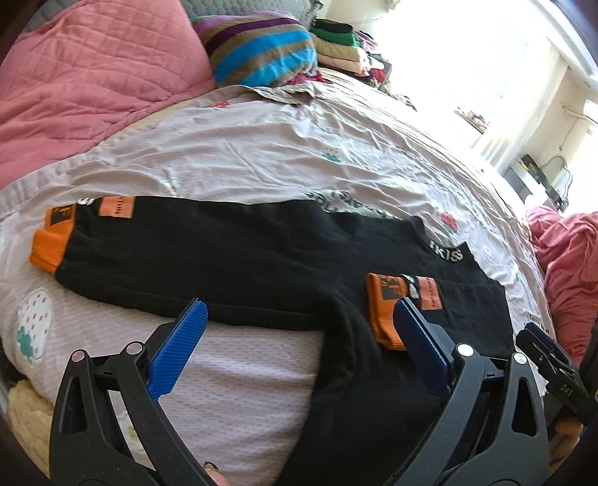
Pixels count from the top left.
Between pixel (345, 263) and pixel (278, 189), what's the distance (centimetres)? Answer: 13.5
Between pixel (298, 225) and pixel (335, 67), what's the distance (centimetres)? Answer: 174.4
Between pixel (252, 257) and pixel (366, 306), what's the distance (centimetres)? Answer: 12.2
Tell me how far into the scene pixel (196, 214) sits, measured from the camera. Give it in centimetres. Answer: 22.6
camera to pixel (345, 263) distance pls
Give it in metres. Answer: 0.242
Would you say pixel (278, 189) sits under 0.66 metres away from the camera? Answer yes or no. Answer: Yes
